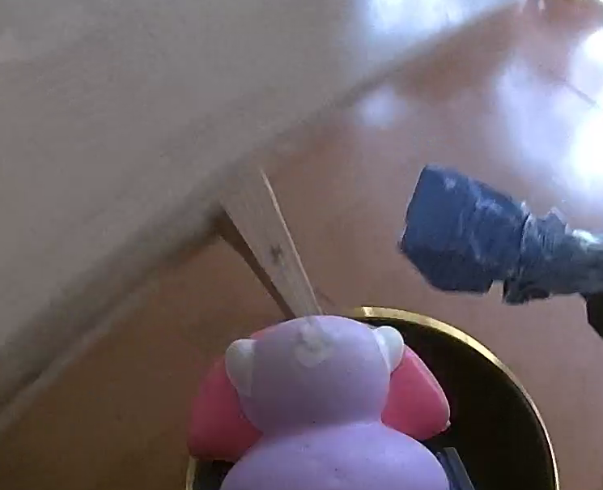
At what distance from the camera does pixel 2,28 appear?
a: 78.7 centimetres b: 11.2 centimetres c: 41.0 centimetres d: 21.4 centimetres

d: 21.4 centimetres

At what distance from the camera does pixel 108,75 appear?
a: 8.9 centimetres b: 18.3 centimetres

b: 18.3 centimetres

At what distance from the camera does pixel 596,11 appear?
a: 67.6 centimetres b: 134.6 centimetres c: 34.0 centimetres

b: 134.6 centimetres

